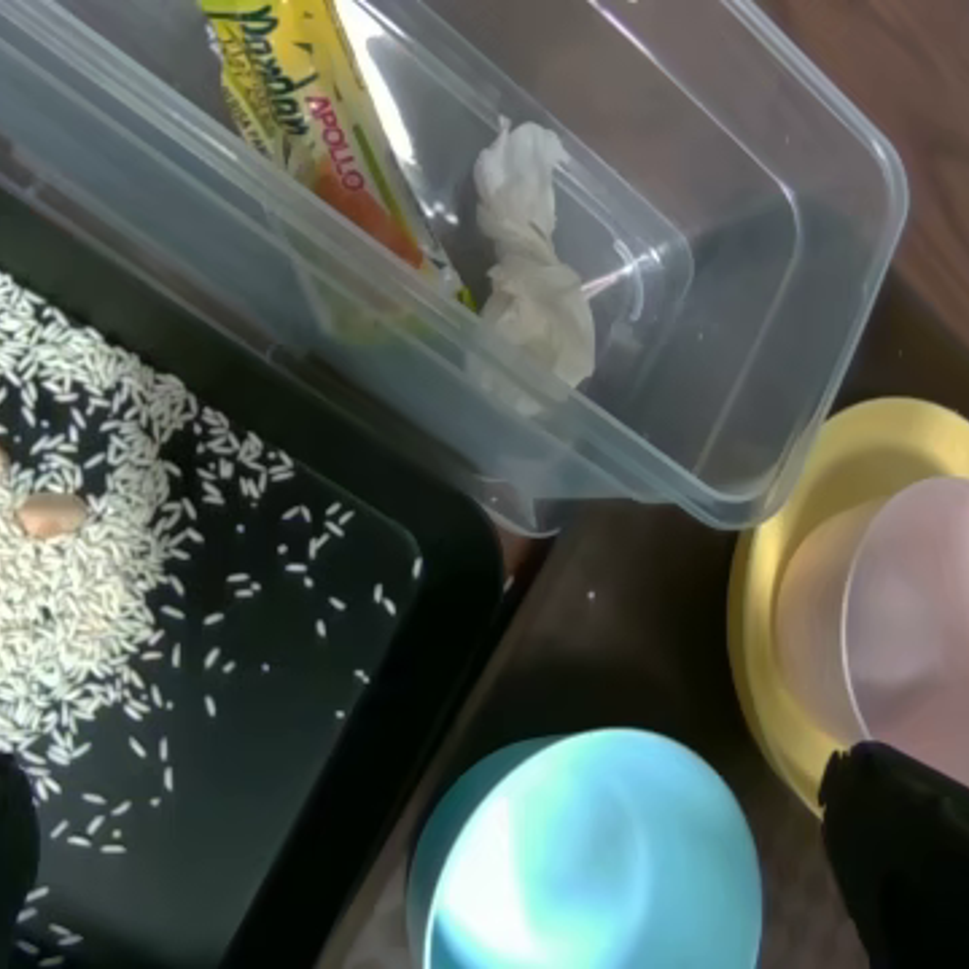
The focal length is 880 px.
The distance from the fingertips to the pink bowl at (916, 593) is 31.8 centimeters.
The distance from the fingertips to the yellow plate at (897, 440) is 34.7 centimeters.
